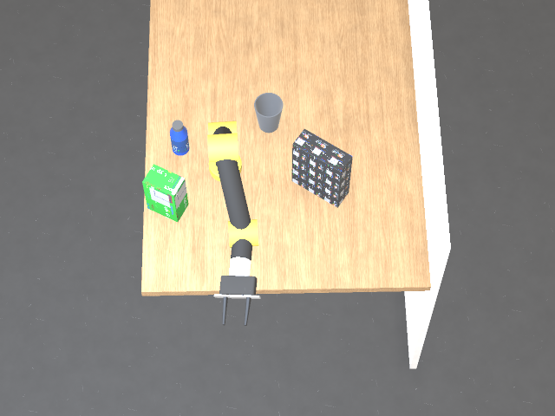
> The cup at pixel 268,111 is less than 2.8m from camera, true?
Nope
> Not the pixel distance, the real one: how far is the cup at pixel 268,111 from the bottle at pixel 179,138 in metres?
About 0.28m
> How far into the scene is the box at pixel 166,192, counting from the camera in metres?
About 3.32m
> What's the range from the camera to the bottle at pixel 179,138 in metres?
About 3.47m
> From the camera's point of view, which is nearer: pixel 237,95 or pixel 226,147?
Pixel 226,147
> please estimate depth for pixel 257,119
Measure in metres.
About 3.54m
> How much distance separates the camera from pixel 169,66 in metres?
About 3.68m
